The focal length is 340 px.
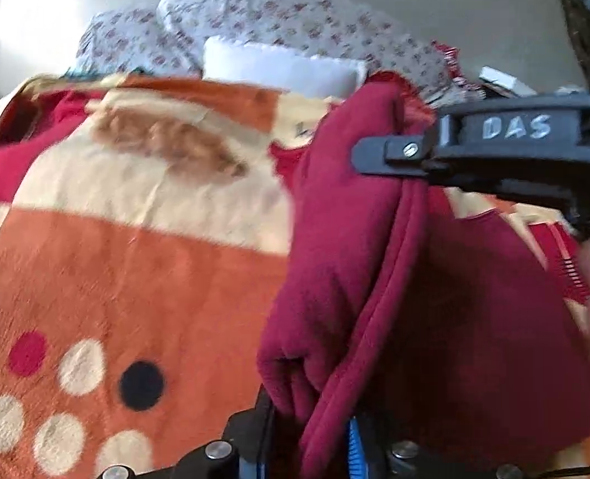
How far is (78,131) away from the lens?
0.315m

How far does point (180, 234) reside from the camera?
0.248m

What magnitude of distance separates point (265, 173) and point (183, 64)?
1.990 feet

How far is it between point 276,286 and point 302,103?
386 millimetres

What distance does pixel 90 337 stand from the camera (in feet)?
0.593

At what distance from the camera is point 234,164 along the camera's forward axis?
1.190ft

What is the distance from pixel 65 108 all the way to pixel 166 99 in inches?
5.72

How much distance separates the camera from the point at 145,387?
16.8 centimetres

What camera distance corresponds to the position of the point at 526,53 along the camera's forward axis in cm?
119.1

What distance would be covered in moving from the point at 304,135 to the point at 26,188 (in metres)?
0.385

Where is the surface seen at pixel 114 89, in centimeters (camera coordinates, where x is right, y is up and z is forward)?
(-26.3, 23.1, 41.9)

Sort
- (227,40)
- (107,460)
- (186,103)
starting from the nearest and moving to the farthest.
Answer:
(107,460), (186,103), (227,40)

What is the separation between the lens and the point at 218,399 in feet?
0.570

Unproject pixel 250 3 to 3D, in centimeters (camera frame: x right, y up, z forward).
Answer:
(-12.5, 64.9, 76.0)

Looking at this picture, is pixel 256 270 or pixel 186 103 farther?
pixel 186 103

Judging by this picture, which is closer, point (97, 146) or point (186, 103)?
point (97, 146)

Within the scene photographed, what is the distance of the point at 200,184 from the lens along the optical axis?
0.277 m

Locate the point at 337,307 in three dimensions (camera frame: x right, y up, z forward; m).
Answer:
(0.012, -0.019, 0.097)

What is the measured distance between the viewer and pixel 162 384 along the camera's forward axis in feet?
0.566

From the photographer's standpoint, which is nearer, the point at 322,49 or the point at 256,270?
the point at 256,270

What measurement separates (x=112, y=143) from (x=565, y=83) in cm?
206.3

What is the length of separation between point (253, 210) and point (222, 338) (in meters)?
0.110

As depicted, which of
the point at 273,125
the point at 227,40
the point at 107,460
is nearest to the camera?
the point at 107,460
